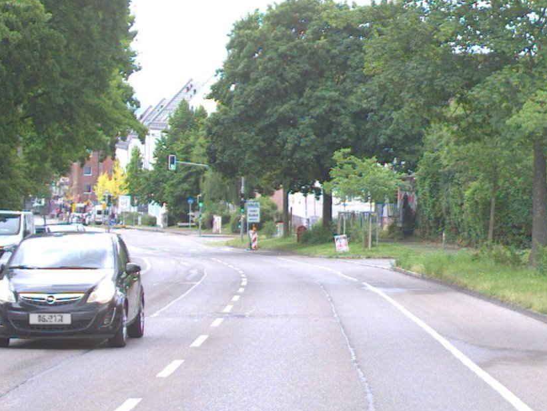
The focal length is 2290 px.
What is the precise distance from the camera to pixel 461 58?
57.7 meters

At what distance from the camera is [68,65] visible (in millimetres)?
66835

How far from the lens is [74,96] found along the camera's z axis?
7167cm

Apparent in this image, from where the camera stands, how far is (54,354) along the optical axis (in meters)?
26.8

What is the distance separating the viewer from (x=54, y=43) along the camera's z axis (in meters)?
64.4

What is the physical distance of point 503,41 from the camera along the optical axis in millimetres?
55544

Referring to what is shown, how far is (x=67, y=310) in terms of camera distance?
28.6m

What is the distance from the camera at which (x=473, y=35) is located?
55605 mm

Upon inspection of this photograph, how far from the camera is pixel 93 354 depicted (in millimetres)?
27085
